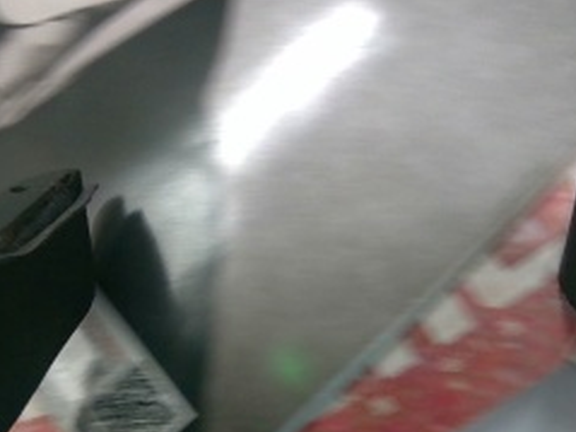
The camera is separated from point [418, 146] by 4in.
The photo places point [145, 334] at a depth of 4in.
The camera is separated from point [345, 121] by 5in.
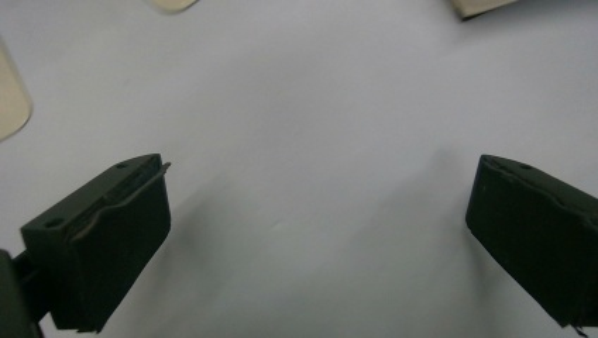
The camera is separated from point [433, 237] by 4in.
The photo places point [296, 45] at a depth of 5in.
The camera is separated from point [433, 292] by 4in.
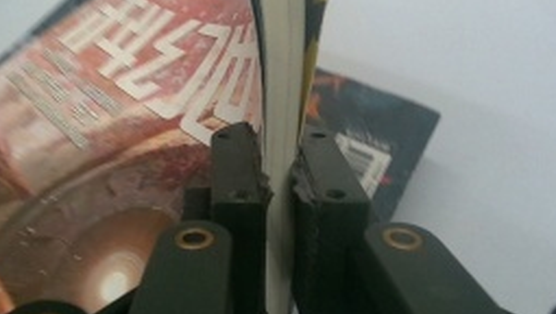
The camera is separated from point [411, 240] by 3in.
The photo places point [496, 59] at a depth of 9in.
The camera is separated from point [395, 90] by 9in.
